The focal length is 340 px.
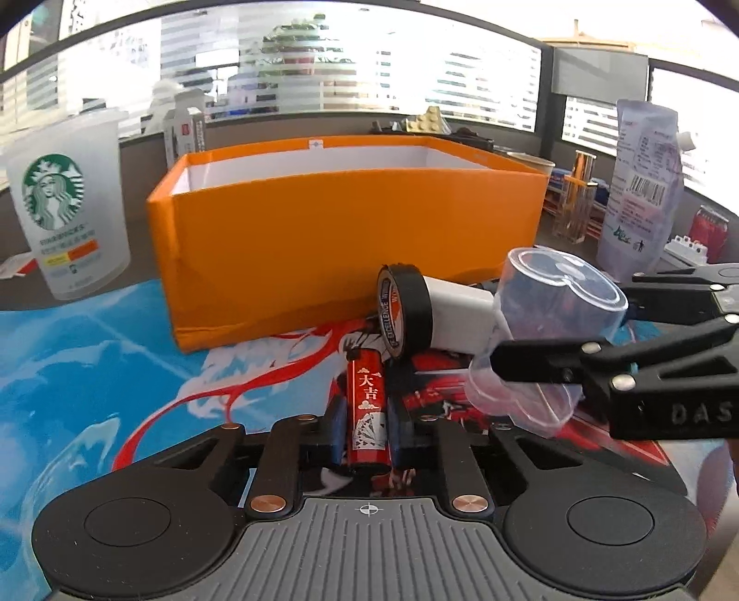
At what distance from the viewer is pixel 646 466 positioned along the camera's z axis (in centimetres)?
13.8

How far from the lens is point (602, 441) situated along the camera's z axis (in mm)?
157

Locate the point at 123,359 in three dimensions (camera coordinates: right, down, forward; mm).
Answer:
(-174, 28, 196)

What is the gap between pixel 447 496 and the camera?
0.203 ft

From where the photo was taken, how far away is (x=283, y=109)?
17.90 inches

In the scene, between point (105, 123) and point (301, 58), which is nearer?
point (105, 123)

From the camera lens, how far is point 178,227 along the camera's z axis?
0.160m

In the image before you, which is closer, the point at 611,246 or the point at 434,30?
the point at 611,246

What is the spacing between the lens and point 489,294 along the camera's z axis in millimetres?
202

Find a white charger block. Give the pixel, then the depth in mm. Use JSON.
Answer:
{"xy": [457, 314], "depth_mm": 192}

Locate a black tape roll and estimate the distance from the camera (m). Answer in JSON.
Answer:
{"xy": [404, 310], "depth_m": 0.173}

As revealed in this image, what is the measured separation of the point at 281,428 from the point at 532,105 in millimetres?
784

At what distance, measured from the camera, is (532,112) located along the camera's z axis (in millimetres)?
587

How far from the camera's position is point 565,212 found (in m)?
0.402

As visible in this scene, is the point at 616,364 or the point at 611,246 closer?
the point at 616,364

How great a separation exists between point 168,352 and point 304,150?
252mm

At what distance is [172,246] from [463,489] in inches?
6.99

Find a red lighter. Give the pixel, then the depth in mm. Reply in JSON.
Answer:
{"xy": [368, 407], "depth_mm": 127}

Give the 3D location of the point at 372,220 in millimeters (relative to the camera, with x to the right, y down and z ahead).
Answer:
(1, -59, 201)

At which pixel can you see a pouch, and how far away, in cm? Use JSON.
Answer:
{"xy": [642, 185], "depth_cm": 26.8}

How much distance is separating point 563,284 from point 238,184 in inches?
6.38
